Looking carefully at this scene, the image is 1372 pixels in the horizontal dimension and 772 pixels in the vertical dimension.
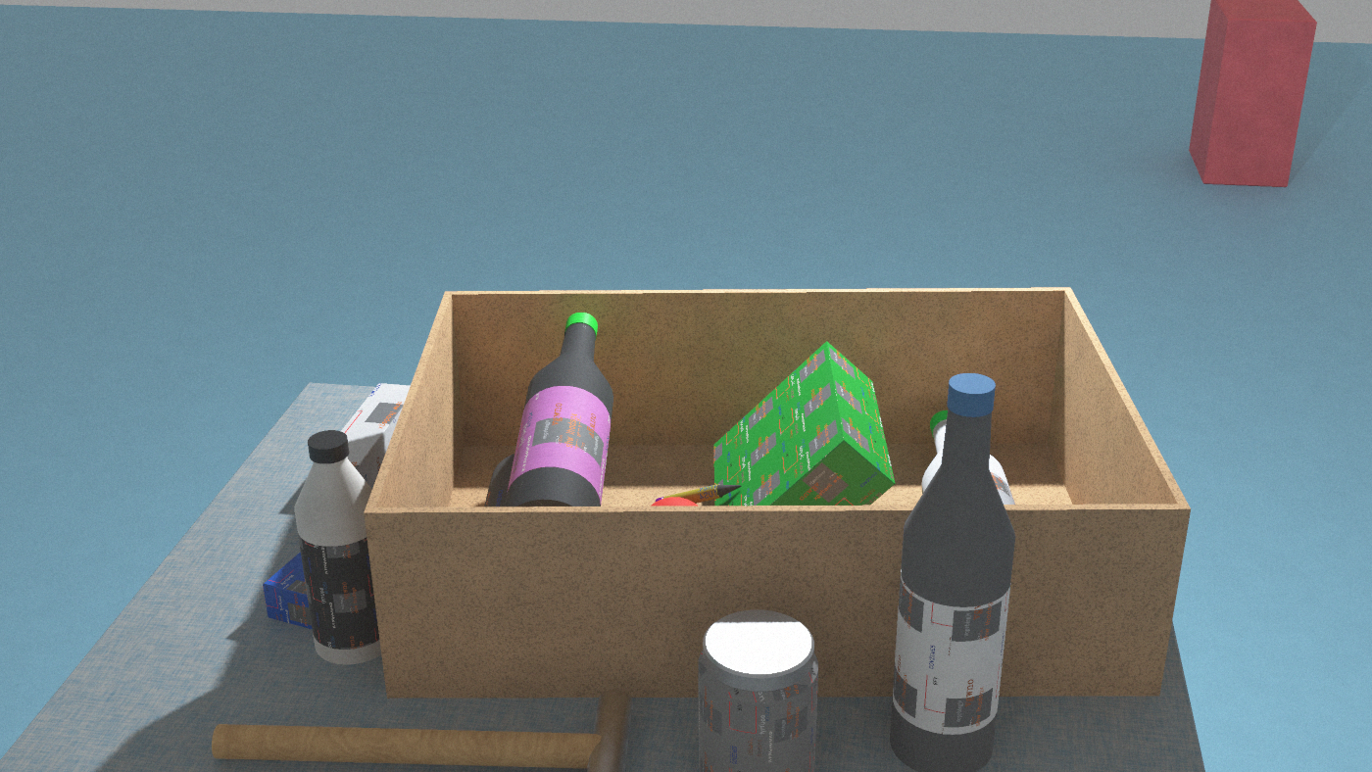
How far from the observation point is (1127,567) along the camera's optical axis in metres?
1.124

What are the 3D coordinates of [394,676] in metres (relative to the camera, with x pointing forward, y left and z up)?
(1.175, 0.225, -0.225)

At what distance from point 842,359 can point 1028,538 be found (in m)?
0.328

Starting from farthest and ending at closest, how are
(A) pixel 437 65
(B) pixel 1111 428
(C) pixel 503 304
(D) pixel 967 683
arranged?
(A) pixel 437 65 → (C) pixel 503 304 → (B) pixel 1111 428 → (D) pixel 967 683

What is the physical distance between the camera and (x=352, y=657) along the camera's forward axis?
1220 millimetres

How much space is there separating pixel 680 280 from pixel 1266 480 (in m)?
1.422

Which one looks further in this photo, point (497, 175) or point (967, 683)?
point (497, 175)

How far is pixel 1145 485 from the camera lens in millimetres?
1189

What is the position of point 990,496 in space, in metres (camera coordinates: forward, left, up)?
(1.016, -0.203, -0.074)

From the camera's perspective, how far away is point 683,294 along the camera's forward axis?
1.454 metres

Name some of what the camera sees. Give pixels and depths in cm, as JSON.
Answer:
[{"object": "box", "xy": [808, 441], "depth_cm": 128.1}]

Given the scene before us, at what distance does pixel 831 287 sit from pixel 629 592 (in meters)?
2.479

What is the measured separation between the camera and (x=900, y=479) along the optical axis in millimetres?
1466

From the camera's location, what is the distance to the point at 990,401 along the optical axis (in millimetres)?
988

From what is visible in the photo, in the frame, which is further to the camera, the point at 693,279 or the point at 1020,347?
the point at 693,279

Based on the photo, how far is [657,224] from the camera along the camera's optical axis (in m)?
3.925

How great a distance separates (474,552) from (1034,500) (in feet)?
1.882

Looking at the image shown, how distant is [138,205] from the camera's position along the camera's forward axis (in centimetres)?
409.1
